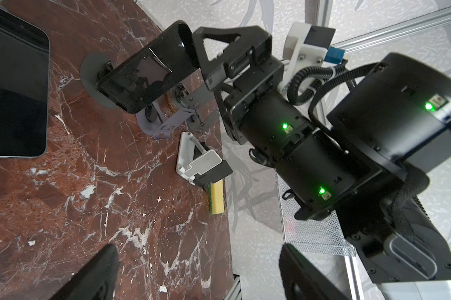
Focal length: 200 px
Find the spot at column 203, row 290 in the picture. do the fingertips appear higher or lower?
Higher
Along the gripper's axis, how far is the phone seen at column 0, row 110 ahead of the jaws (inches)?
Approx. 5.4 inches
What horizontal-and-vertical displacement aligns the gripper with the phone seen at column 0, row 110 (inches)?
Left: 8.0 inches / up: 1.0 inches
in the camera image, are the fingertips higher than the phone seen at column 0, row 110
No
